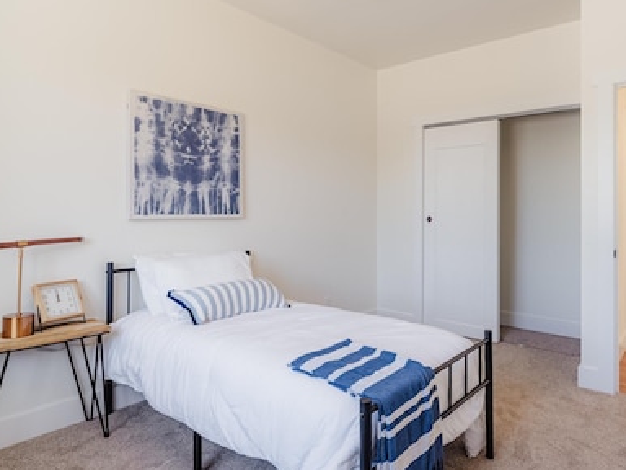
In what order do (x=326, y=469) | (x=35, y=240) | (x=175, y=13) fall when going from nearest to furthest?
1. (x=326, y=469)
2. (x=35, y=240)
3. (x=175, y=13)

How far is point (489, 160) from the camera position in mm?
4008

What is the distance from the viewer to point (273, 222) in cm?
380

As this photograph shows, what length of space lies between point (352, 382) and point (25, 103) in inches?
91.1

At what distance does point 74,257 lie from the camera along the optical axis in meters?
2.78

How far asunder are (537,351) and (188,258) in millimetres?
3045

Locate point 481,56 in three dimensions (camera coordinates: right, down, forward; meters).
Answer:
(1.60, -1.68, 3.90)

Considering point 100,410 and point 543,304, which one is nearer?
point 100,410

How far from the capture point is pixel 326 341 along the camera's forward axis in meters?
2.11

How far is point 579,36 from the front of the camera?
326 cm

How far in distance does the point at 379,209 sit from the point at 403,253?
57 centimetres

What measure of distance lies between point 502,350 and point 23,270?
11.8 ft

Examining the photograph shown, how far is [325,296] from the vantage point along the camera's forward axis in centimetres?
425

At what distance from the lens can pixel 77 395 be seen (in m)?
2.82

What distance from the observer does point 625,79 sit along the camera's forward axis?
2.63m

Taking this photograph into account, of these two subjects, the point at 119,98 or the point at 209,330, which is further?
the point at 119,98

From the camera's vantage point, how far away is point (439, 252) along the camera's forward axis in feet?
14.5

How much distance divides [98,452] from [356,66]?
385 centimetres

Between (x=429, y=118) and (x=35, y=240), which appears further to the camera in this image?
(x=429, y=118)

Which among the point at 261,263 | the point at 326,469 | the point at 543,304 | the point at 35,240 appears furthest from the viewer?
the point at 543,304

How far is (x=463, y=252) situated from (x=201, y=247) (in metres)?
2.48

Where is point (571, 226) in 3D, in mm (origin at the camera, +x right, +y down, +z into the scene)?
(2708, -93, 4220)

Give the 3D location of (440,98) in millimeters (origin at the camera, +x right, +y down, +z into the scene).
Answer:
(1309, -1373, 4246)
